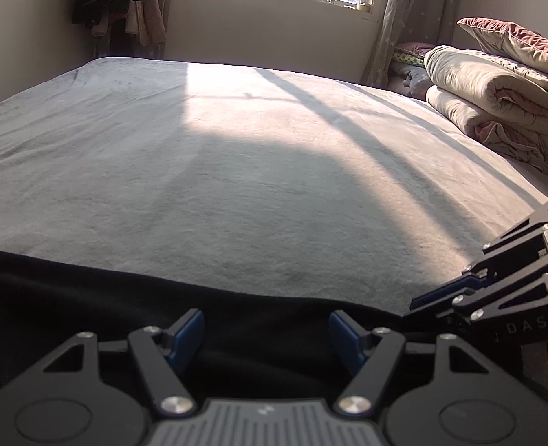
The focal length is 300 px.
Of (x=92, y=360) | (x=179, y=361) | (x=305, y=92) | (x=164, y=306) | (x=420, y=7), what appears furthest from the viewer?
(x=420, y=7)

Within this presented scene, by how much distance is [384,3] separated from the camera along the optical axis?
5.402ft

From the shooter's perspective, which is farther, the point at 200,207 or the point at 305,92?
the point at 305,92

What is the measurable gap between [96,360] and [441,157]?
0.600m

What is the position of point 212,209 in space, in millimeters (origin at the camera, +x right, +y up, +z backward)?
(-51, 11, -249)

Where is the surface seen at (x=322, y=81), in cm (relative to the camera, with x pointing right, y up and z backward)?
(17.7, 50.9, -100.5)

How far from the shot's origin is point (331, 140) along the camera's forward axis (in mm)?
448

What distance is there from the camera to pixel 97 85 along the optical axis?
683mm

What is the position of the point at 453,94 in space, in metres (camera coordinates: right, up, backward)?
(0.655, 0.479, -0.906)

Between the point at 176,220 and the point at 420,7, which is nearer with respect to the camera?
the point at 176,220

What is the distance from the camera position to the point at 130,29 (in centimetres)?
155.0

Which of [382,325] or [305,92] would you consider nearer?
[382,325]

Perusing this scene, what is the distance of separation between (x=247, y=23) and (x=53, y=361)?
2264 millimetres

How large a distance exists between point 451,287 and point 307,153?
0.885 ft

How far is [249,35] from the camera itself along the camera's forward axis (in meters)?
1.849

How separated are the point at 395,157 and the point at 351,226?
0.243 metres

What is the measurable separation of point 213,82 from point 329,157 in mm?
505

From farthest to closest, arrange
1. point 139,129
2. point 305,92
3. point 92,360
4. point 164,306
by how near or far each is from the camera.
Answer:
point 305,92
point 139,129
point 164,306
point 92,360

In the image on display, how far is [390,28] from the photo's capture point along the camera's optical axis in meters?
1.635

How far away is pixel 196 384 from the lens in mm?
127

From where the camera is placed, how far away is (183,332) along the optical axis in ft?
0.364

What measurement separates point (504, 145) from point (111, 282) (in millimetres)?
1012

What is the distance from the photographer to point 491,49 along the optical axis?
87.8cm
